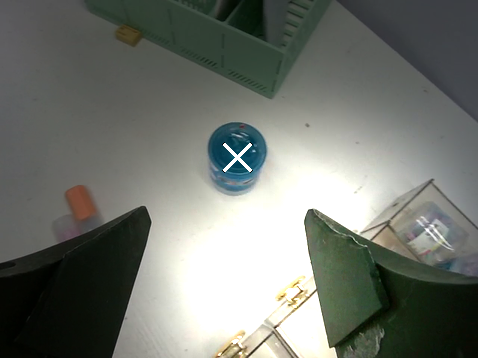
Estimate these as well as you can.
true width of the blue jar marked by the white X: 6.0 centimeters
